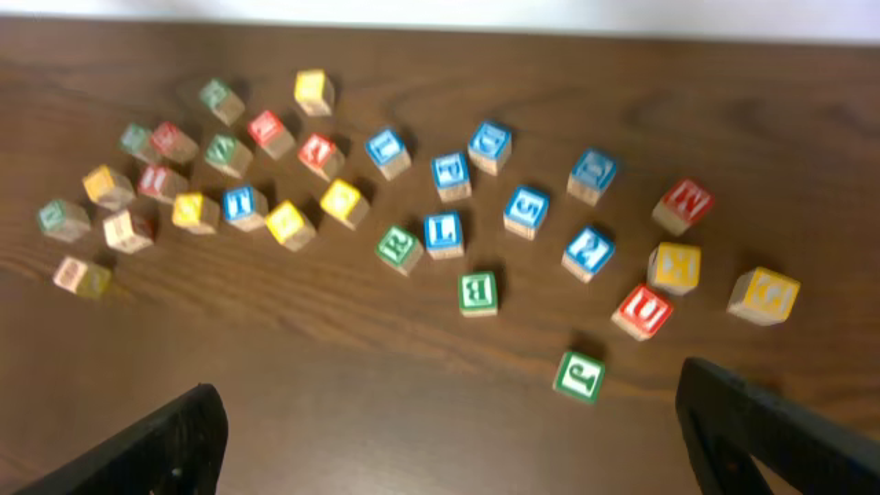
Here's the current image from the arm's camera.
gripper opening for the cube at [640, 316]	3.1 cm.
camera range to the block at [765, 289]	33.0 cm.
